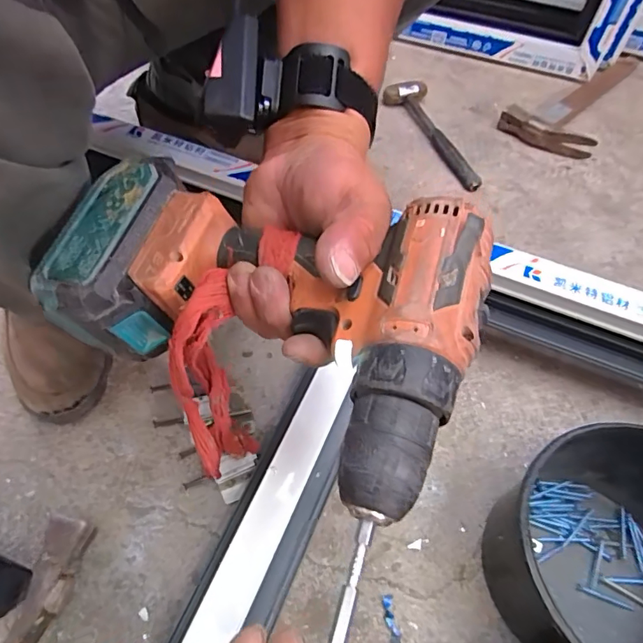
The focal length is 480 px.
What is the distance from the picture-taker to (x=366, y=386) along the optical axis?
0.202 meters

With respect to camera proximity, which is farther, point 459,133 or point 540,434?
point 459,133

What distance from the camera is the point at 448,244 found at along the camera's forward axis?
22.2cm

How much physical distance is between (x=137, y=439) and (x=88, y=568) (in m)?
0.118

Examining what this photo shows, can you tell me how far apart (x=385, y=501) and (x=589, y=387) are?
0.416 meters

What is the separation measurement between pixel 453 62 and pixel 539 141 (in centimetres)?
28.9

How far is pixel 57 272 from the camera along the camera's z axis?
10.89 inches

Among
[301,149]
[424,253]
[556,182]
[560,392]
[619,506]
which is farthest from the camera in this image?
[556,182]

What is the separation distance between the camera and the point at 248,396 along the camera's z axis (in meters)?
0.487

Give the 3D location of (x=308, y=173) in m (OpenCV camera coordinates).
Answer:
(-0.008, -0.077, 0.259)

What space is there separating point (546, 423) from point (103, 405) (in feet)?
1.466

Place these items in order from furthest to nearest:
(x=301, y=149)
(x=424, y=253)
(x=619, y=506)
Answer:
(x=619, y=506), (x=301, y=149), (x=424, y=253)

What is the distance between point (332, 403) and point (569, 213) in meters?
0.494

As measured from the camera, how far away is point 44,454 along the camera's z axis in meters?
0.439

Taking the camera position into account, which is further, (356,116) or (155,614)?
(155,614)

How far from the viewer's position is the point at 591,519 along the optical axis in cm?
42.2

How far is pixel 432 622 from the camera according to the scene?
1.220ft

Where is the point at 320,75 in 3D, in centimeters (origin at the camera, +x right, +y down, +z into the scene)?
(-0.2, -13.7, 27.8)

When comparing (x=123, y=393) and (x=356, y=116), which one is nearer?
(x=356, y=116)

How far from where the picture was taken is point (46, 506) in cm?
40.8

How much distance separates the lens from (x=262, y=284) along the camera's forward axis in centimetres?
24.6

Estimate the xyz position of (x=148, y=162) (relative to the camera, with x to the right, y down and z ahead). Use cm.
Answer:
(-11.1, -9.9, 30.4)

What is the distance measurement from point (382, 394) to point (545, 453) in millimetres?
221
